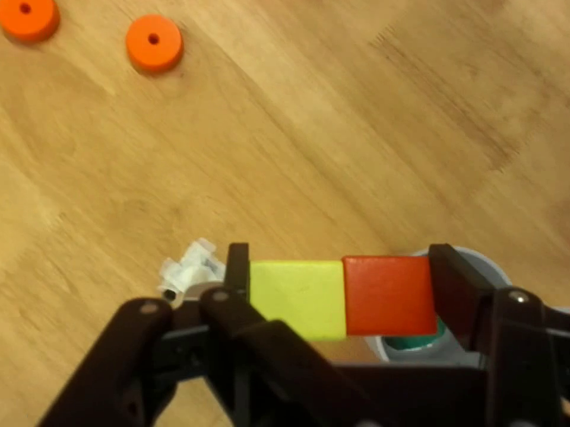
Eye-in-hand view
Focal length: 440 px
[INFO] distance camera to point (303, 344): 9.3 cm
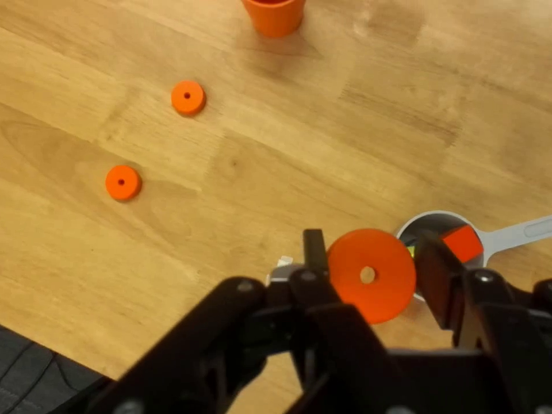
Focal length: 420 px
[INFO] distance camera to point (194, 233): 46.1 cm
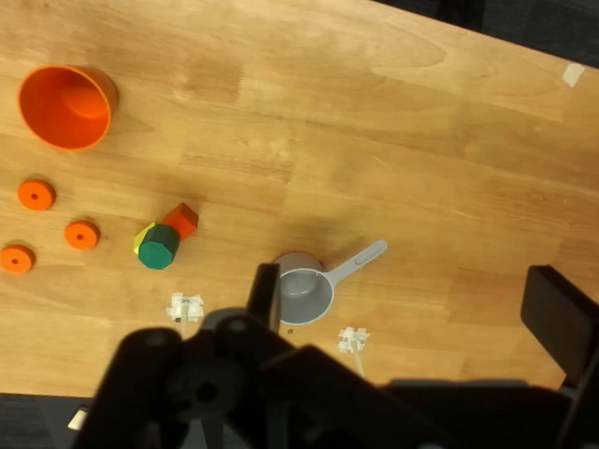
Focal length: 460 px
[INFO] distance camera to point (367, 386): 8.6 cm
